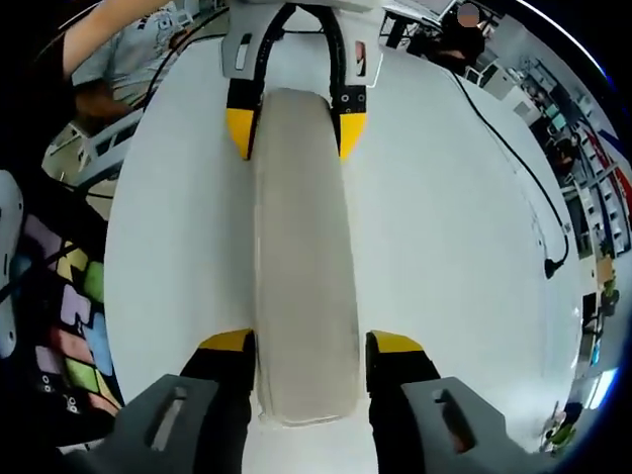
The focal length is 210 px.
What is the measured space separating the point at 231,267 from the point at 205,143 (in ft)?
0.39

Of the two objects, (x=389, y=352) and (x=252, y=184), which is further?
(x=252, y=184)

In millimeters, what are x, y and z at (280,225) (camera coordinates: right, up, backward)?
(-15, 5, -92)

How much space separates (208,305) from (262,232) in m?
0.08

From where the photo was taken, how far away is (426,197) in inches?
7.24

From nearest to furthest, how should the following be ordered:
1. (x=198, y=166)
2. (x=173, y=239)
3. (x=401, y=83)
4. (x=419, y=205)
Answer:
(x=173, y=239) < (x=198, y=166) < (x=419, y=205) < (x=401, y=83)

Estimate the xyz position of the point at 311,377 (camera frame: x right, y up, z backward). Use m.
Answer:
(-0.001, -0.056, -0.071)

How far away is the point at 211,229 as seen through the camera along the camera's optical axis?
14.3 centimetres

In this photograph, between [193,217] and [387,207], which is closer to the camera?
[193,217]

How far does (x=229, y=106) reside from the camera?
0.12m

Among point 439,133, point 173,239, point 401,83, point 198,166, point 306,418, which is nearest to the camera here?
point 306,418

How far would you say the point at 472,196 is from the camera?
200mm

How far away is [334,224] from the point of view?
9.9cm

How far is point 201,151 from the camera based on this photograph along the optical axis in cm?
16.1

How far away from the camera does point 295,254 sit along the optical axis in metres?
0.09

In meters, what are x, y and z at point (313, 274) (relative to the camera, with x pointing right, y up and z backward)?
(-0.001, -0.015, -0.087)

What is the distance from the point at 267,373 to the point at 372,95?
0.30 m

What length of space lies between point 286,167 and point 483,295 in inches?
8.61

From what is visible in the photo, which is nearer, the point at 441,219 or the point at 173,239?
the point at 173,239

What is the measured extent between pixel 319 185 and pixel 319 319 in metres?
0.06

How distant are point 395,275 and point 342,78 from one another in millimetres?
149

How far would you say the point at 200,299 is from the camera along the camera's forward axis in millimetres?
127

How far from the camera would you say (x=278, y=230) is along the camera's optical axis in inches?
3.57
